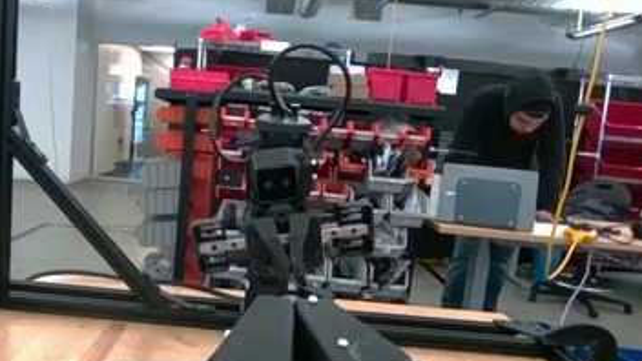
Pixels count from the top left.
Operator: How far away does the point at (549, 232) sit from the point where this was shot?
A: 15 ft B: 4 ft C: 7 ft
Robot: C
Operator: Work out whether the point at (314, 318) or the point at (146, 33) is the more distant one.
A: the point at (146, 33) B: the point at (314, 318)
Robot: A
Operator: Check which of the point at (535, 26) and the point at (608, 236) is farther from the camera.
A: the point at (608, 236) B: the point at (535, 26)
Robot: B
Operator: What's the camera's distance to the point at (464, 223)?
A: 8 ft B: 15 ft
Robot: A
